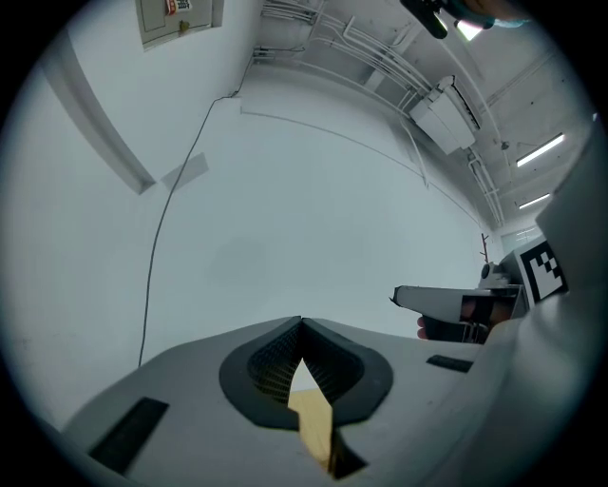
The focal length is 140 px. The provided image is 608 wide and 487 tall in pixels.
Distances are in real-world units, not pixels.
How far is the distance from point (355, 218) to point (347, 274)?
0.914ft

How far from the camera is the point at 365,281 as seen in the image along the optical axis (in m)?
0.611

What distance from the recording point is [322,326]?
0.297ft

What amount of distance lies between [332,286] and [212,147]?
2.728ft

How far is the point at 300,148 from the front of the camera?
0.680m

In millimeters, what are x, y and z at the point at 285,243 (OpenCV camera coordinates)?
(-70, -2, 543)

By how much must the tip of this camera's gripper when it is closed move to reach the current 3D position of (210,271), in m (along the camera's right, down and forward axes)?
(-0.328, 0.043, 0.328)

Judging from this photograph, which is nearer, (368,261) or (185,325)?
(185,325)

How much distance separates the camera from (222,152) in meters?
0.547

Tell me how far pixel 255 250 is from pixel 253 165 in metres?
0.385

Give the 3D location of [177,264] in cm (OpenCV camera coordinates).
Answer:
(-44.1, 7.5, 40.2)

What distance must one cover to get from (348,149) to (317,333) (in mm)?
1004

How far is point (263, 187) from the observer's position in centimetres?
56.9

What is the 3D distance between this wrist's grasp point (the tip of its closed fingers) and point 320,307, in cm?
46.3

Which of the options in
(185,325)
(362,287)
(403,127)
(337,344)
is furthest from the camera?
(403,127)

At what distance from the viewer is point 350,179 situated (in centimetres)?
72.8

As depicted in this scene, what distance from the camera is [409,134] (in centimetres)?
110.1

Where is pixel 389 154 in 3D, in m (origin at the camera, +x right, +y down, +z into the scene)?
(0.696, -0.719, 0.947)

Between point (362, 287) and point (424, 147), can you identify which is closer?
point (362, 287)

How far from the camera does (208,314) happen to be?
1.318ft

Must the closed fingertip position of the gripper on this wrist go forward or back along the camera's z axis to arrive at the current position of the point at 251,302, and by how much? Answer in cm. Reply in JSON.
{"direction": "forward", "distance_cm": 34.7}

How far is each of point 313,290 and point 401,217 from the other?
0.719m

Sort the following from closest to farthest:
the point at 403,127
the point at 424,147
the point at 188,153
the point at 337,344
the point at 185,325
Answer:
the point at 337,344, the point at 185,325, the point at 188,153, the point at 403,127, the point at 424,147

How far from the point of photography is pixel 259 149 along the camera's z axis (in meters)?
0.607

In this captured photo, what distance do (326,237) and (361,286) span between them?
0.892ft

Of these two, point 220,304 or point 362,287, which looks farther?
point 362,287

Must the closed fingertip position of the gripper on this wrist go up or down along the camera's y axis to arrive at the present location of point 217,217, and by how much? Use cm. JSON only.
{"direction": "up", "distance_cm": 15.1}
